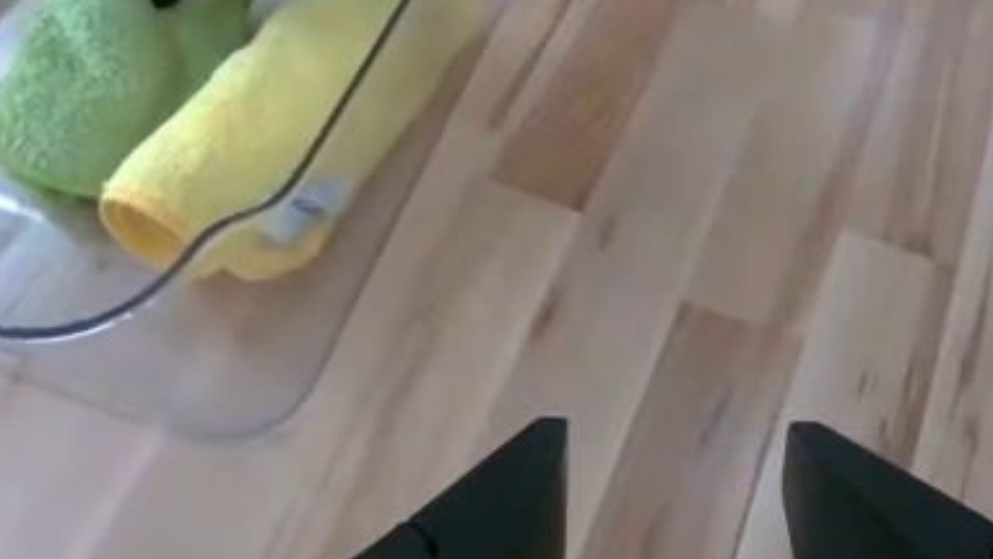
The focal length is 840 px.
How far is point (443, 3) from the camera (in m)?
0.291
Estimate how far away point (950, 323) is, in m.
0.279
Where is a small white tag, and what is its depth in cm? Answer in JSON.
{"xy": [315, 201], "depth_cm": 25.4}
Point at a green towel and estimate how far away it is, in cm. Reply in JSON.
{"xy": [115, 61], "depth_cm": 26.3}
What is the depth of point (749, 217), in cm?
29.3
